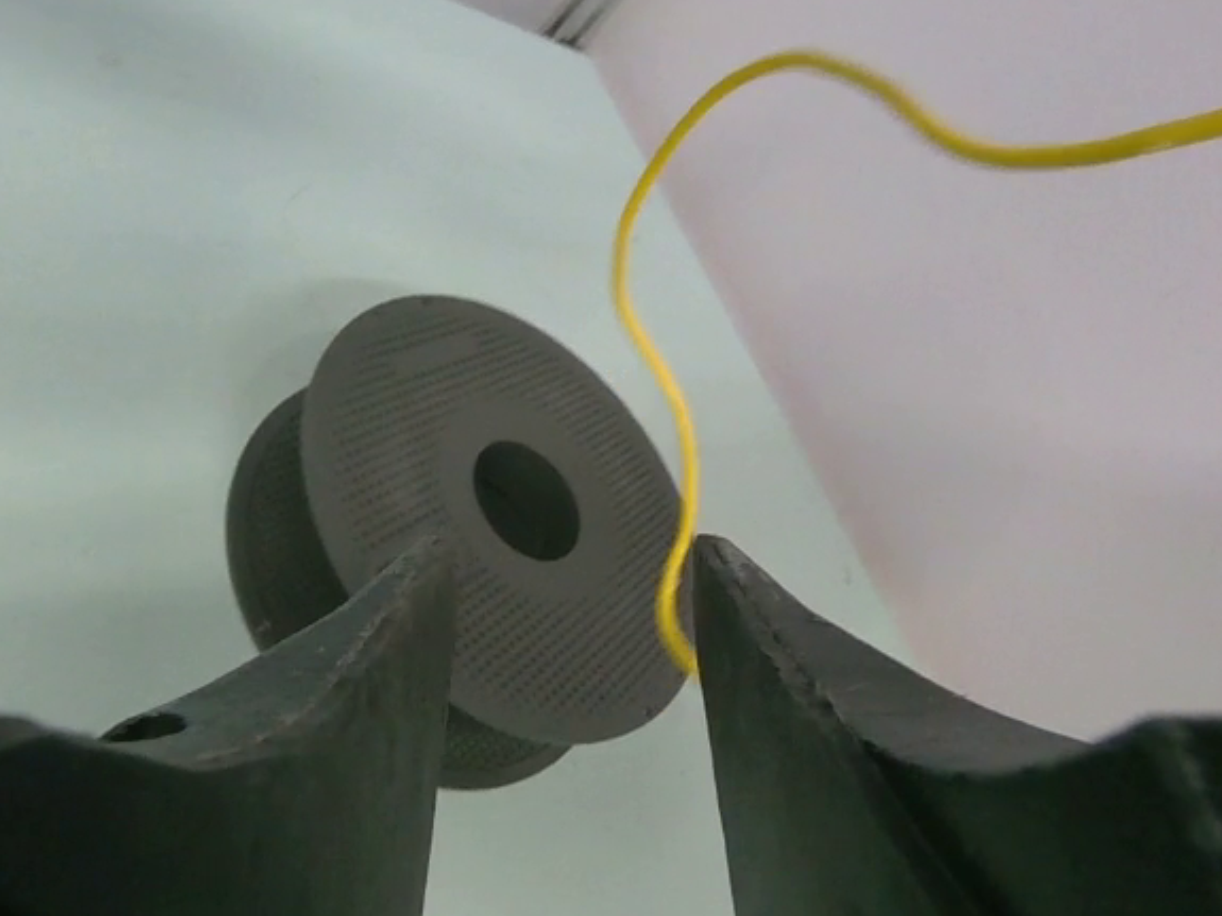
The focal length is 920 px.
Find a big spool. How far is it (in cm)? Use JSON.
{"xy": [460, 436], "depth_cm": 36.2}
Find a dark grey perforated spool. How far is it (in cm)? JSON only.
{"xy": [285, 583], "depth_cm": 34.3}
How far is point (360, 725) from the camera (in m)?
0.09
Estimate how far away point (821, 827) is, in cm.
7.6
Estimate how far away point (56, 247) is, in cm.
36.1
